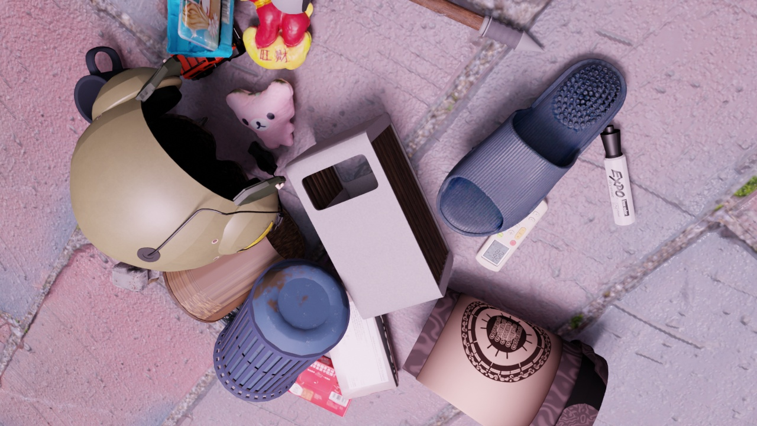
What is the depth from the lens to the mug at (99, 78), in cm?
76.2
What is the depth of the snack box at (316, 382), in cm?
90.6
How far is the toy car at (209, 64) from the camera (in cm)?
72.4
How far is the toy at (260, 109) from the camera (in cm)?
73.7
